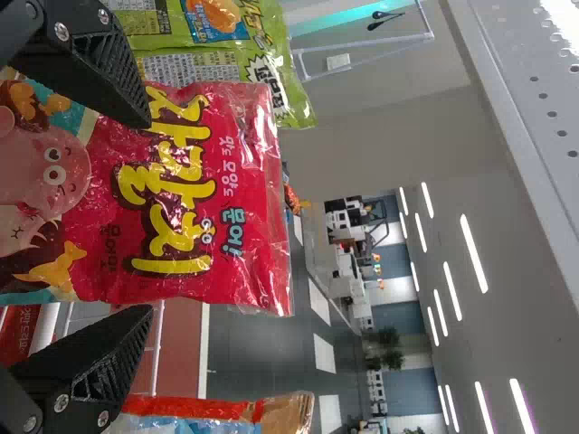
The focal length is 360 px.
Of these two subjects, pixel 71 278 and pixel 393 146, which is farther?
pixel 393 146

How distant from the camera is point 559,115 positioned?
8.99 inches

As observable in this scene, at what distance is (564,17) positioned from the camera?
261 mm

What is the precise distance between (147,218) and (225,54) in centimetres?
16.0

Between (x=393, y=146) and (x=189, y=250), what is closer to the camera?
(x=189, y=250)

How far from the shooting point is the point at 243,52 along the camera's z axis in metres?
0.291

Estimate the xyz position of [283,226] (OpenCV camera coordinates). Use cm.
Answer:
(-0.7, 0.8, 25.3)

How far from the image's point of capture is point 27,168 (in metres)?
0.183

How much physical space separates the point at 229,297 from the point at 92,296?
2.94 inches

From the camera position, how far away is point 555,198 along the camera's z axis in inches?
8.14

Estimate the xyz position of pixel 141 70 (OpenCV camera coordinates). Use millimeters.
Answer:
(-117, -112, 274)

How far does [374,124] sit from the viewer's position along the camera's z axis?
1.800m

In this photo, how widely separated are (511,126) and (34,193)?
0.938 ft

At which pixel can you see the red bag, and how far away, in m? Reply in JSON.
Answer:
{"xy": [245, 181], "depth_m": 0.230}

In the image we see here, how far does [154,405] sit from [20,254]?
102 millimetres

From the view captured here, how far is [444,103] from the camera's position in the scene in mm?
1685

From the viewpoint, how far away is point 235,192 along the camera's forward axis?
0.224m

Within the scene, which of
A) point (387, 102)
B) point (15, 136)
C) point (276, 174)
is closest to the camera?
point (15, 136)
